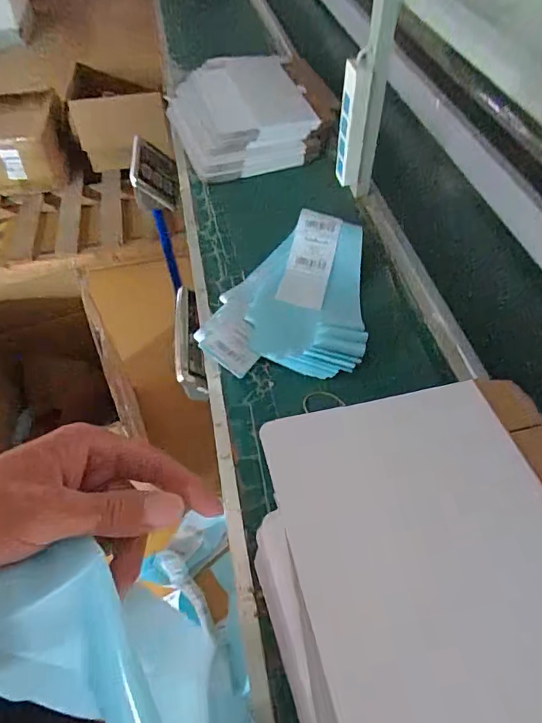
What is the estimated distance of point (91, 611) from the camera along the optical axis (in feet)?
0.748

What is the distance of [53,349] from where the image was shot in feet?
4.336

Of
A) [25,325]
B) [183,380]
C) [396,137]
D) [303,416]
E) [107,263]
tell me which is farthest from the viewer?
[107,263]

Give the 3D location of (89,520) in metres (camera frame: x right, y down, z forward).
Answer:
(-0.090, 0.079, 0.232)

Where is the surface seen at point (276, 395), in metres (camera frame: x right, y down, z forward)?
(0.009, 0.053, 0.728)

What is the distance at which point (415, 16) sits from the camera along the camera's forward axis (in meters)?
0.772

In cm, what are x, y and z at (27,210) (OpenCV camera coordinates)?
(-102.9, -63.7, 197.0)

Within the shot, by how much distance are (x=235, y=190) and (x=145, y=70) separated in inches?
64.68

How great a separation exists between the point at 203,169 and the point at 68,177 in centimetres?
126.8

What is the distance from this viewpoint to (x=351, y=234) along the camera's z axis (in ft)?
2.821

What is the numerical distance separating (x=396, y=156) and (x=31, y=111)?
1.687 meters

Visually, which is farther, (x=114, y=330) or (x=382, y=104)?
(x=114, y=330)

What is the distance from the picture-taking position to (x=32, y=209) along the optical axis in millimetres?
1988

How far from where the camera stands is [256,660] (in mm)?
517

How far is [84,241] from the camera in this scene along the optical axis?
2101mm

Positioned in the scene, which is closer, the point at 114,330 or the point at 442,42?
the point at 442,42

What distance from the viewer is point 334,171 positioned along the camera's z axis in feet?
3.333

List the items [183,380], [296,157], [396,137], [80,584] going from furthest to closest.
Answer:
1. [296,157]
2. [396,137]
3. [183,380]
4. [80,584]

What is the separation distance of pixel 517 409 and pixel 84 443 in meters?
0.449

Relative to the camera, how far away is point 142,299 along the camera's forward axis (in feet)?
6.588

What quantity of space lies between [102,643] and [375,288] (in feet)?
2.415

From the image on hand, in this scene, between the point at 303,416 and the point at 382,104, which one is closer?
the point at 303,416

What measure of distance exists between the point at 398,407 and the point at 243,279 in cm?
42.1
